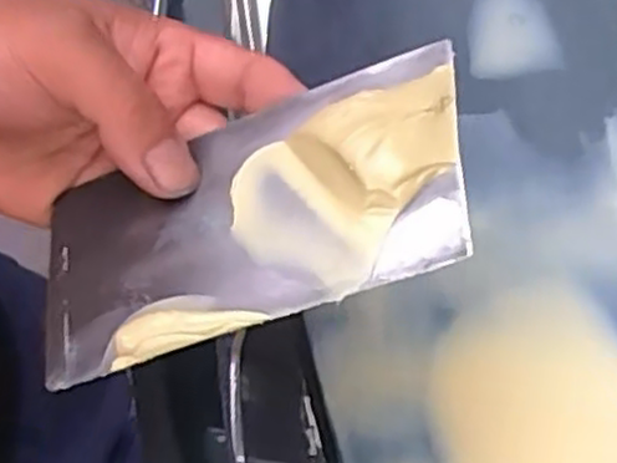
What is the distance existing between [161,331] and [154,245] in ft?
0.108

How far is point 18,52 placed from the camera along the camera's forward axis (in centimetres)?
25.1

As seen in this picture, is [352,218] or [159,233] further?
[159,233]

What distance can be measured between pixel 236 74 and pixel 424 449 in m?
0.155

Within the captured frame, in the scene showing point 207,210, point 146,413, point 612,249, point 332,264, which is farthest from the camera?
point 146,413

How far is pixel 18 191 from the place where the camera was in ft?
0.950

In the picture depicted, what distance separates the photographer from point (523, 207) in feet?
1.033

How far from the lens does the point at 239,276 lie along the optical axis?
0.800ft

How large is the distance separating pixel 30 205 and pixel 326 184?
0.109 metres

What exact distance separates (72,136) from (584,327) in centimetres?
18.3

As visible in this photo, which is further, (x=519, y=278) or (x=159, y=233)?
(x=519, y=278)

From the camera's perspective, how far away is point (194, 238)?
25.8cm

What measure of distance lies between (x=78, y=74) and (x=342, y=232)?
9.1cm

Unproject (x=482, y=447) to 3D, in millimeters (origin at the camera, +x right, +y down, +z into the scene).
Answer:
(62, 77, 314)

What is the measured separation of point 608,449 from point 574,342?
36mm

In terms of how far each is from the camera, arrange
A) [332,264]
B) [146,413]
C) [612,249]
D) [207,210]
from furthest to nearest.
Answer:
[146,413] > [612,249] > [207,210] > [332,264]

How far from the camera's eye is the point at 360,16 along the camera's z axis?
0.373 metres

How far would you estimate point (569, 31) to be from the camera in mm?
326

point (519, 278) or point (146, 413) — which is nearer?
point (519, 278)

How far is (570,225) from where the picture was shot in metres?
0.306

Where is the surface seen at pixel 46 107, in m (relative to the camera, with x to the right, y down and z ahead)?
(-0.078, -0.037, 0.258)

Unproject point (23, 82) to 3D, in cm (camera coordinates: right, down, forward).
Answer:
(-8.4, -4.4, 25.3)

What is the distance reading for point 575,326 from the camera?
299mm
